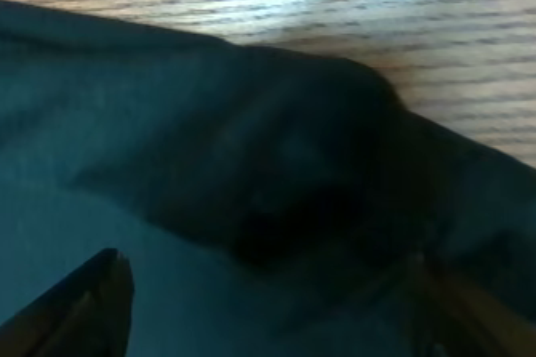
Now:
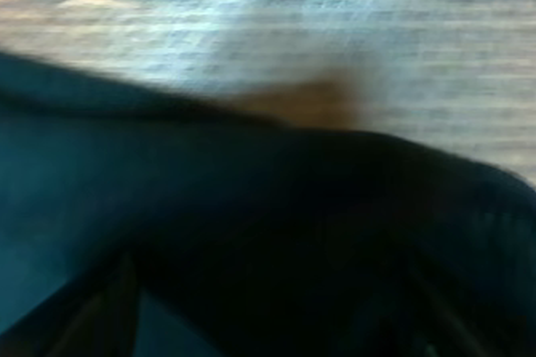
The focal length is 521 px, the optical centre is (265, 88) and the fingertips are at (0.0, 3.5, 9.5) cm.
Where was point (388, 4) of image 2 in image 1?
out of view
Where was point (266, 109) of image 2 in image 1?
[212, 30]
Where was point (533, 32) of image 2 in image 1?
out of view
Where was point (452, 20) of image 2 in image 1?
out of view
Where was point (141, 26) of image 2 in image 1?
out of view
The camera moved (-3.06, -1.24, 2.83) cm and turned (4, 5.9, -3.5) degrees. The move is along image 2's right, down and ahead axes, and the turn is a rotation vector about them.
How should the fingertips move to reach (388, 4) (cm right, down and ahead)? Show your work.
Match in image 1: out of view, so can't triangulate
Depth: about 12.1 cm
Right of the camera = (x - centre x) * depth / focal length = (388 - 265) * 12.1 / 521 = 2.9 cm
Down from the camera = (y - centre y) * depth / focal length = (4 - 88) * 12.1 / 521 = -2.0 cm
Offset = (right, down, depth) - fingertips = (2.9, -2.0, 12.1) - (0.0, 3.5, 9.5) = (2.9, -5.5, 2.6) cm
Is that point where the fingertips would close? no
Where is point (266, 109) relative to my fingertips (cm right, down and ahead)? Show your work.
Match in image 1: (212, 30)
Lens distortion: small
Without the rotation = (212, 30) rotated by (-4, -5.9, 3.5) degrees = (160, 61)
Parallax in x = 160 - 266 = -106 px
Pixels from centre = 160 - 265 = -105 px
Depth = (focal length * move right - pixels from centre * move ahead) / parallax = (521 * (-3.06) - (-105) * 2.83) / (-106) = (-1594.26 - (-297.15)) / (-106) = -1297.11 / (-106) = 12.2 cm
Right of the camera = (x - centre x) * depth / focal length = (266 - 265) * 12.2 / 521 = 0.0 cm
Down from the camera = (y - centre y) * depth / focal length = (109 - 88) * 12.2 / 521 = 0.5 cm
Offset = (right, down, depth) - fingertips = (0.0, 0.5, 12.2) - (0.0, 3.5, 9.5) = (0.0, -3.0, 2.7) cm
Is that point where the fingertips would close? no
